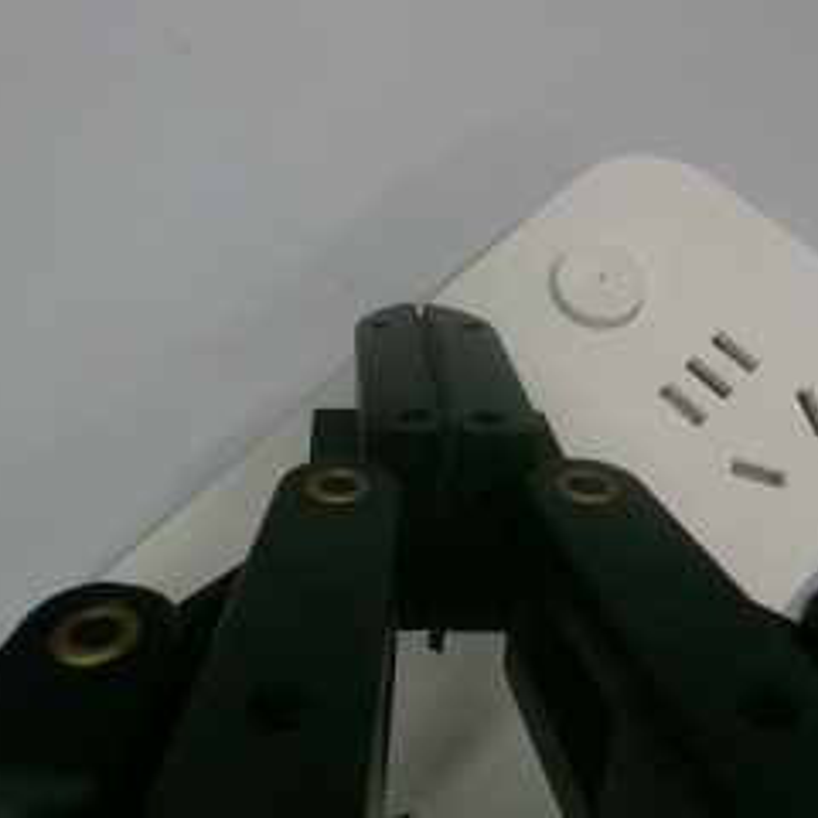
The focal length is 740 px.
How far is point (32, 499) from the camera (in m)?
0.140
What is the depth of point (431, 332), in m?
0.104
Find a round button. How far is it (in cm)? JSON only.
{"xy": [598, 284], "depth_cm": 11.8}
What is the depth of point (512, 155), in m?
0.169
